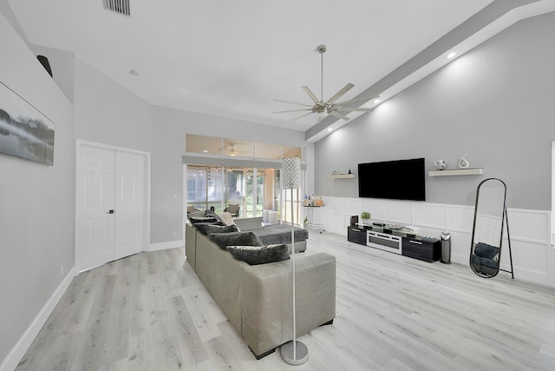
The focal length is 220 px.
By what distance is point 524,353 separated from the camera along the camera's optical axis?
1893 millimetres

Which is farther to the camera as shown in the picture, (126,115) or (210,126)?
(210,126)

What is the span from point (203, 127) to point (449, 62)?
546cm

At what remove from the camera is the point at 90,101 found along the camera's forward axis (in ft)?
12.1

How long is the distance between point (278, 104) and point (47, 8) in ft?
13.3

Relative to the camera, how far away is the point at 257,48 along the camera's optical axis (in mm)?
3551

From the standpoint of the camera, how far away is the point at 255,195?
657 centimetres

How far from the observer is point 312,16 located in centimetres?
308

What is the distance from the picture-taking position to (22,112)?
1847 mm

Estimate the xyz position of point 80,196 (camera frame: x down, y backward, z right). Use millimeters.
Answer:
(181, -3561, -3170)

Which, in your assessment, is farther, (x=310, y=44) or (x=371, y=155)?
(x=371, y=155)

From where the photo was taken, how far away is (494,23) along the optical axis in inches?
137

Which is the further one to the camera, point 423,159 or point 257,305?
point 423,159

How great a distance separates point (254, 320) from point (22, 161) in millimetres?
2393

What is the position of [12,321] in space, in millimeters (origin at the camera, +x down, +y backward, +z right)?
(1062, -1739, -2080)

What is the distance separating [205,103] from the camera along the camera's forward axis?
5227 millimetres

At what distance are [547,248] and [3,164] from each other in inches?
245

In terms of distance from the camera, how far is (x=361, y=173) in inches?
235

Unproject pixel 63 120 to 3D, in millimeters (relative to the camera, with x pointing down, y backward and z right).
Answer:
(-882, -3006, -2900)

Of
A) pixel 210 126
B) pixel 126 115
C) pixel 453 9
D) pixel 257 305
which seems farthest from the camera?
pixel 210 126

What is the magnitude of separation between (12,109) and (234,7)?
249 cm

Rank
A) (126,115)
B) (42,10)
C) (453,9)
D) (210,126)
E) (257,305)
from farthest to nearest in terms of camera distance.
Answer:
(210,126), (126,115), (453,9), (42,10), (257,305)

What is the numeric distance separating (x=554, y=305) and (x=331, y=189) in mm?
4818
